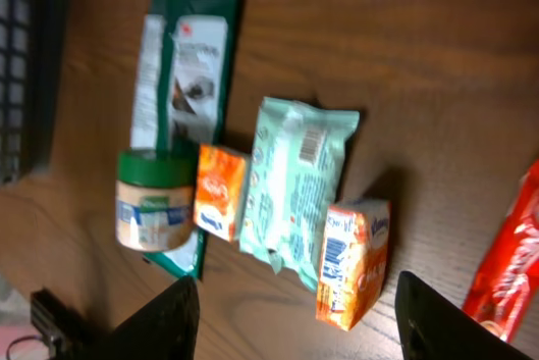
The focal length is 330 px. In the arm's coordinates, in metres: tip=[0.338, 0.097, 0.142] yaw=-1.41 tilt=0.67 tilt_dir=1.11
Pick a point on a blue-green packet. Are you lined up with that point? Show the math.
Blue-green packet: at (305, 133)
Going straight down, the gripper lands at: (414, 225)
Error right in the picture ≈ -0.072 m
Error up in the picture ≈ 0.062 m
Picture right, in the arm's axes = (cos(yaw), sin(yaw)) = (cos(-1.41), sin(-1.41)) = (0.160, -0.987)
Picture up, in the arm's axes = (-sin(yaw), cos(yaw)) = (0.987, 0.160)
Move = error right · picture right + error up · picture up = -0.072 · (0.160, -0.987) + 0.062 · (0.987, 0.160) = (0.050, 0.081) m
Goal = tip + move = (0.338, 0.097) + (0.050, 0.081) = (0.388, 0.178) m
Length of the move = √(0.050² + 0.081²) = 0.095 m
Lined up (within 0.02 m)? 0.095 ≥ 0.02, so no
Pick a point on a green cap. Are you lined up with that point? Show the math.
Green cap: at (150, 168)
Going straight down, the gripper lands at: (414, 225)
Error right in the picture ≈ -0.197 m
Error up in the picture ≈ 0.035 m
Picture right, in the arm's axes = (cos(yaw), sin(yaw)) = (cos(-1.41), sin(-1.41)) = (0.160, -0.987)
Picture up, in the arm's axes = (-sin(yaw), cos(yaw)) = (0.987, 0.160)
Move = error right · picture right + error up · picture up = -0.197 · (0.160, -0.987) + 0.035 · (0.987, 0.160) = (0.003, 0.200) m
Goal = tip + move = (0.338, 0.097) + (0.003, 0.200) = (0.341, 0.297) m
Length of the move = √(0.003² + 0.200²) = 0.200 m
Lined up (within 0.02 m)? 0.200 ≥ 0.02, so no
